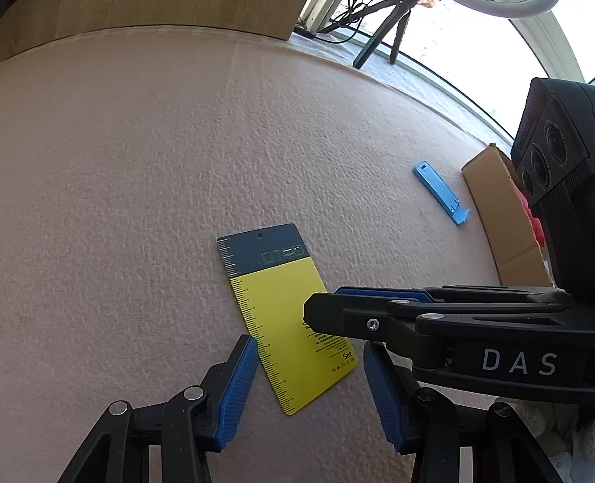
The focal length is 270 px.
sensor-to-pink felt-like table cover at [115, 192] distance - 0.131 meters
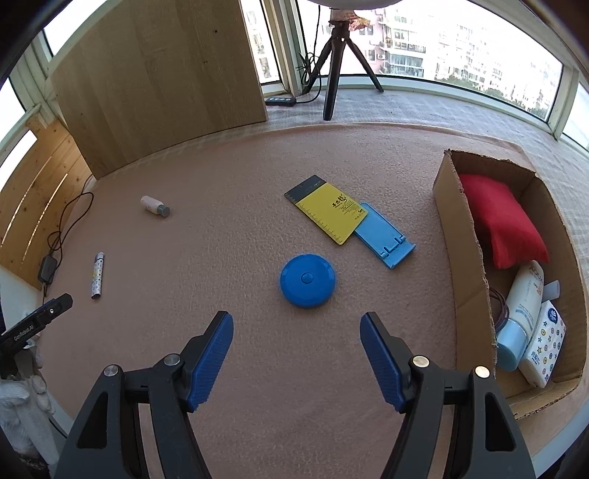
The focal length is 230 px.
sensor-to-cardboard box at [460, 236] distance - 0.164 meters
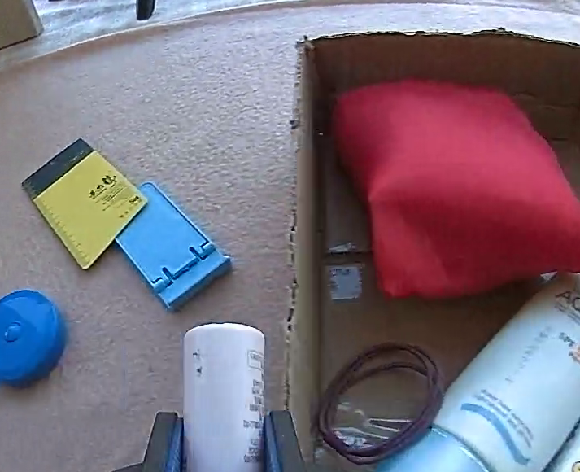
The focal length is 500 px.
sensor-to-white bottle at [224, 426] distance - 0.105 meters
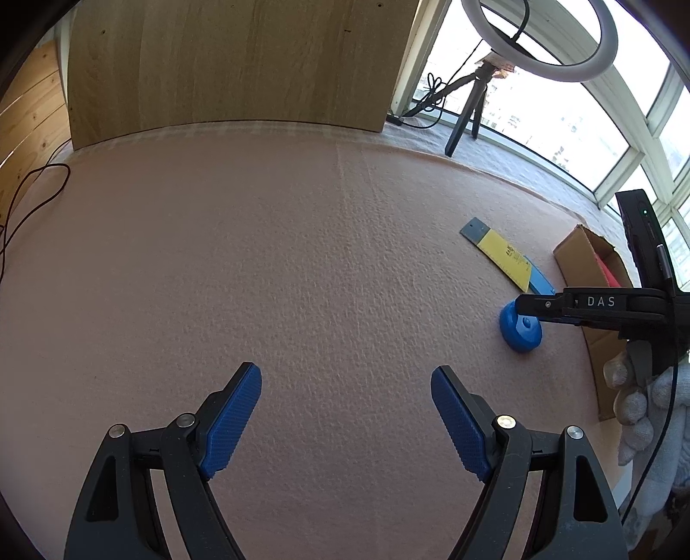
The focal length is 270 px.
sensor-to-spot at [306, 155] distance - 0.272 meters
